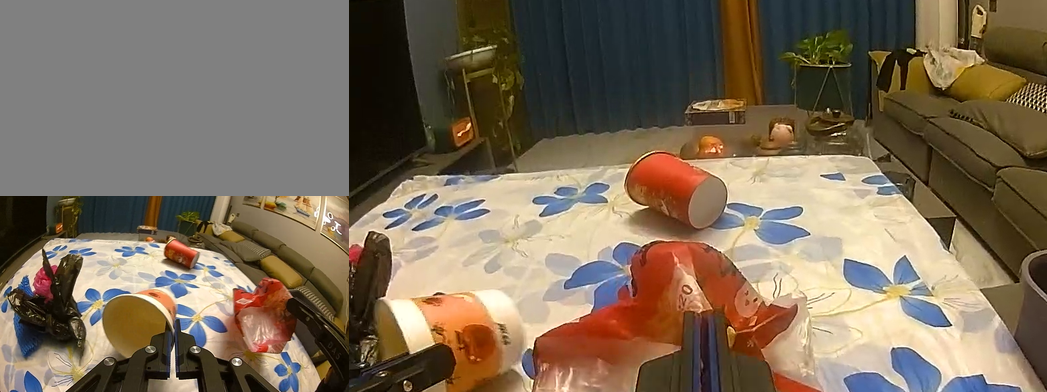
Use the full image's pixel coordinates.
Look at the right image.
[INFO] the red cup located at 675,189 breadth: 6 cm
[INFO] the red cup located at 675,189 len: 11 cm
